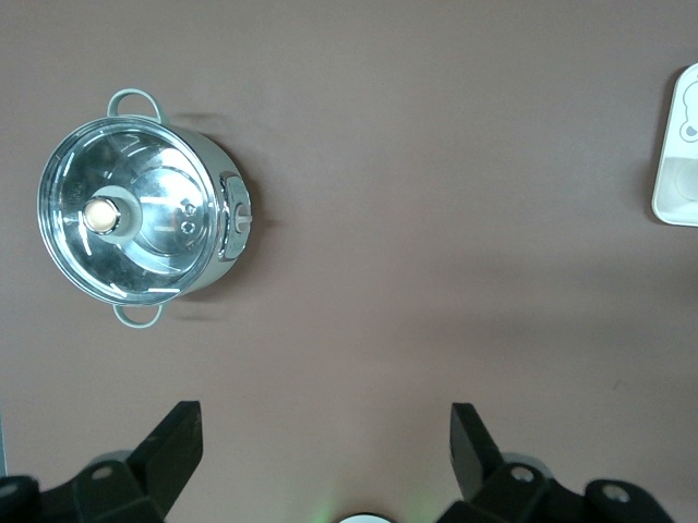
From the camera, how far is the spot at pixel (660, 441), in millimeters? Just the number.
661
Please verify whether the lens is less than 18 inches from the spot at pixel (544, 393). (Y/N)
N
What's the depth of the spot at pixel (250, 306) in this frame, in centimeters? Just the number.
68.0
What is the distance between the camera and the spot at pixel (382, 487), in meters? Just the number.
0.709
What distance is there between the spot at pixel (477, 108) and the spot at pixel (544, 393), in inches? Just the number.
17.8
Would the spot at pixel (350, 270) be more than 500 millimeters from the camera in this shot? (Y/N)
Y
